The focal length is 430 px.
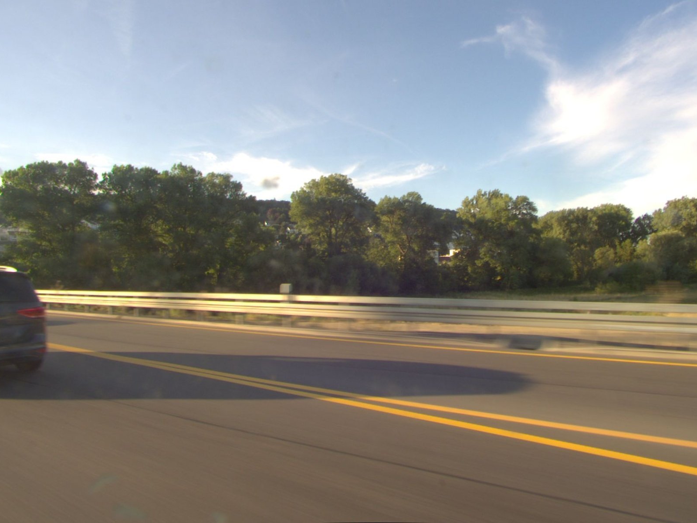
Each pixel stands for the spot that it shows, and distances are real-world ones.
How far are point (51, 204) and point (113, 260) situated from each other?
51.4 feet

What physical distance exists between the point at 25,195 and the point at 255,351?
92.7m

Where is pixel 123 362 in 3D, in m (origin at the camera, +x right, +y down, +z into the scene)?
(-3.88, 1.69, 7.66)

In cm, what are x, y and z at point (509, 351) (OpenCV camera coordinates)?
(323, 174, 837)

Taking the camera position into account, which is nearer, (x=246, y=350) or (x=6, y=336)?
(x=6, y=336)

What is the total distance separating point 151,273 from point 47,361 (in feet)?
264

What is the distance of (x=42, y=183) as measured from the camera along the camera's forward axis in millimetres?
83621

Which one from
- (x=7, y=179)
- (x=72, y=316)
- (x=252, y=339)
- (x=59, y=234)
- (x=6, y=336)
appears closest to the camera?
(x=6, y=336)

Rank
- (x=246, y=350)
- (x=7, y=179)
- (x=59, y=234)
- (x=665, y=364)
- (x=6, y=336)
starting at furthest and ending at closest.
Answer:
(x=7, y=179) → (x=59, y=234) → (x=246, y=350) → (x=665, y=364) → (x=6, y=336)

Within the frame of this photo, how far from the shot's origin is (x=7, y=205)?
8254cm

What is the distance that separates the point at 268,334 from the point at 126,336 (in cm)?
353

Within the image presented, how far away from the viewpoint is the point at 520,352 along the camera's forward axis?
8.30 metres

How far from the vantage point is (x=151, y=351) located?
8.82 m

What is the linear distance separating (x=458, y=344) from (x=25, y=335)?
24.5 feet

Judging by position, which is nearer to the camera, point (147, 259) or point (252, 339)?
point (252, 339)

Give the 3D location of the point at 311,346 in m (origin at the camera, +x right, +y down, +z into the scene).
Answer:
(-0.78, 1.75, 9.23)

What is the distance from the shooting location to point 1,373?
6.89m

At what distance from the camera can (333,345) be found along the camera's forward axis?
9361 millimetres

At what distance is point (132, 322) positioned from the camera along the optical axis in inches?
570

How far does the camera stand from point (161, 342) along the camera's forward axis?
10133 millimetres

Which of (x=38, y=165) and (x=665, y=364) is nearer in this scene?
(x=665, y=364)

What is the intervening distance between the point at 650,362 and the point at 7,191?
4105 inches

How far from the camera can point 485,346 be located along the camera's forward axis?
29.1ft
